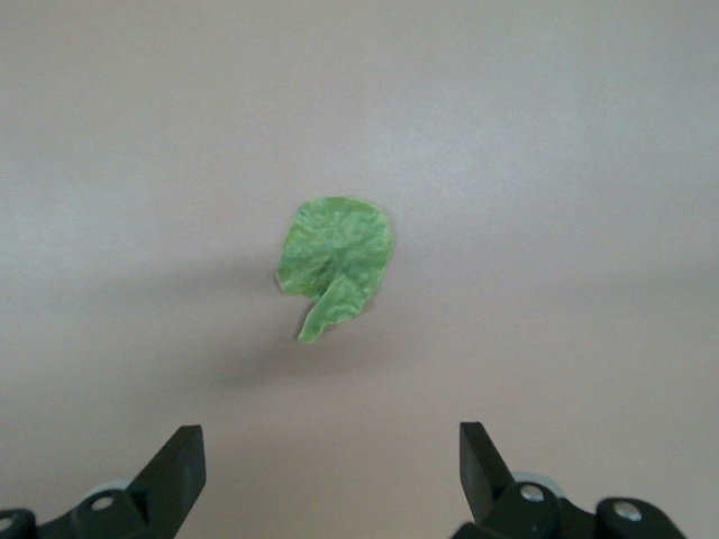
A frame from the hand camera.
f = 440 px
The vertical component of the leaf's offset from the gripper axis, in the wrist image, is 5.9 centimetres up.
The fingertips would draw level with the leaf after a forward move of 26.4 centimetres.
